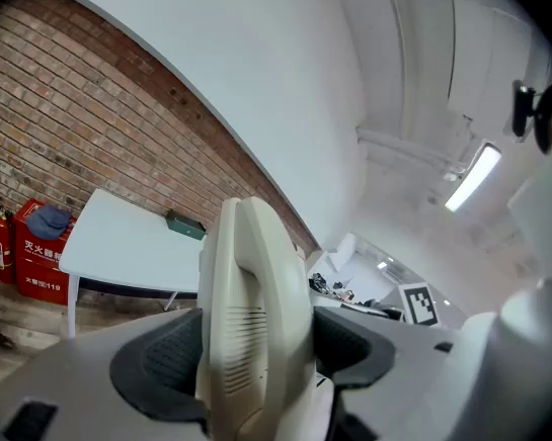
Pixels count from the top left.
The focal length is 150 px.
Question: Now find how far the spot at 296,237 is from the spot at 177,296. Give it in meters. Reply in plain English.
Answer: About 1.73 meters.

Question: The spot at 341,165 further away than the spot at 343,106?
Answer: yep

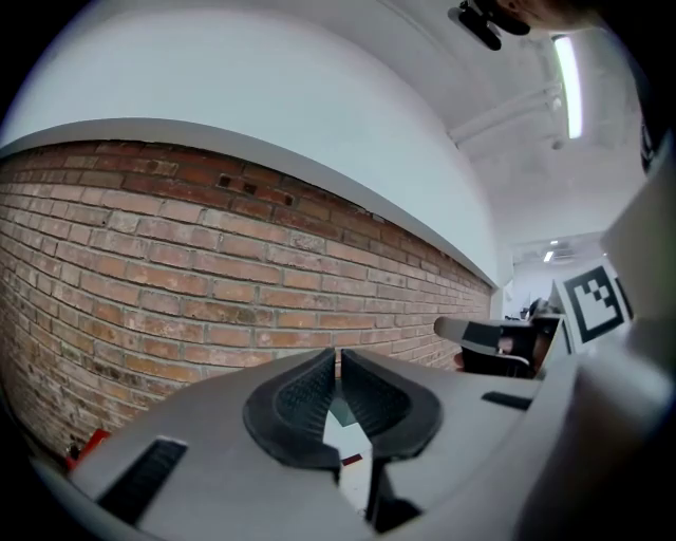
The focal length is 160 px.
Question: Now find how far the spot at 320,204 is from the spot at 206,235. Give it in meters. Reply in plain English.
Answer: About 0.36 meters.

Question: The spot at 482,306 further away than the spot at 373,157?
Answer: yep

